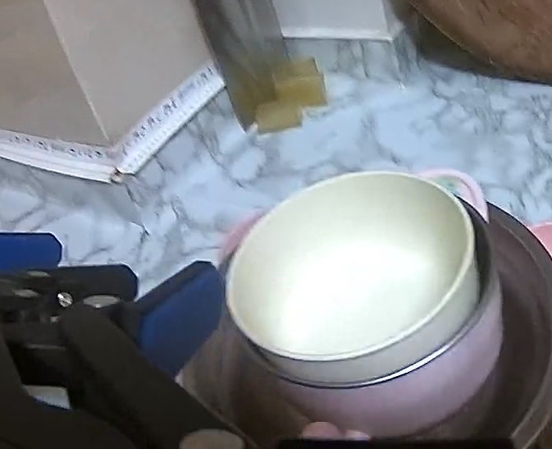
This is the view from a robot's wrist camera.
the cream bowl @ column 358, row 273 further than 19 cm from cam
Yes

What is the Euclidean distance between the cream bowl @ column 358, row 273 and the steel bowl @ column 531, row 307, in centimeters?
8.5

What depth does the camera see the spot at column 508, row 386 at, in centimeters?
25.5

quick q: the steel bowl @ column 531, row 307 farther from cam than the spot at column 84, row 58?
No

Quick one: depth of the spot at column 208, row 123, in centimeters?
58.4

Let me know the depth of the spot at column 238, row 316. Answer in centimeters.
26.1

